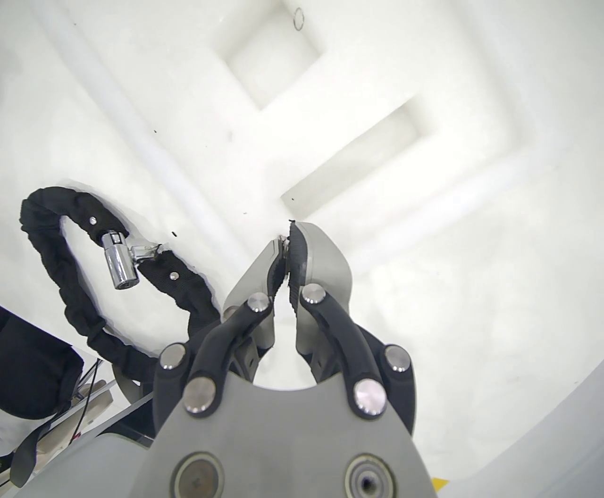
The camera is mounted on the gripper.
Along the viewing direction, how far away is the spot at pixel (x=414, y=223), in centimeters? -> That's 16.6 centimeters.
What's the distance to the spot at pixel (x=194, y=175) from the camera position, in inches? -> I'd say 7.3 inches.
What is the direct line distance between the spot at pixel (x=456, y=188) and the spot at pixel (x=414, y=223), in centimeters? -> approx 3.6 centimeters
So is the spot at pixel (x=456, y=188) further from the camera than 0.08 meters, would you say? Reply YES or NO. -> YES
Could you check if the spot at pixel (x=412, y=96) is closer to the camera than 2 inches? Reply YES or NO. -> NO
